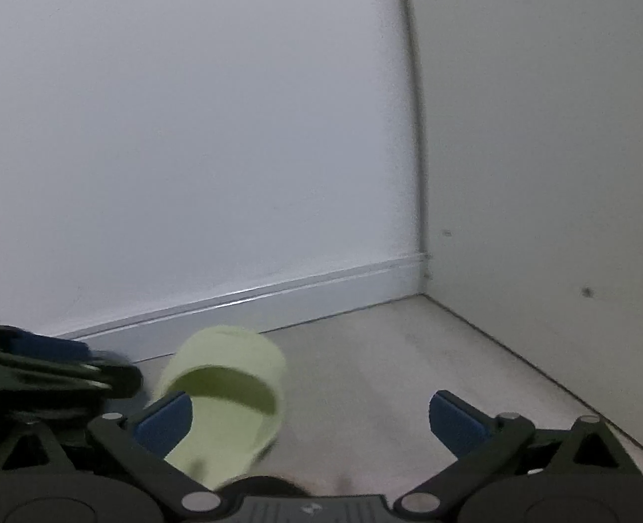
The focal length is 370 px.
From where the camera stands, is the point at (263, 232) or the point at (373, 446) closer? Answer: the point at (373, 446)
From where the camera stands, is the point at (497, 497) or the point at (331, 315) closer? Answer: the point at (497, 497)
the camera and the point at (125, 328) less than 12 inches apart? Yes or no? Answer: no
What distance is there between the point at (497, 497) and the point at (331, 315)? Answer: 18.6 inches
Work out how far the point at (76, 333) is from the camera's viewpoint. Answer: 15.1 inches
Depth reading at the point at (166, 11)? Answer: 13.5 inches
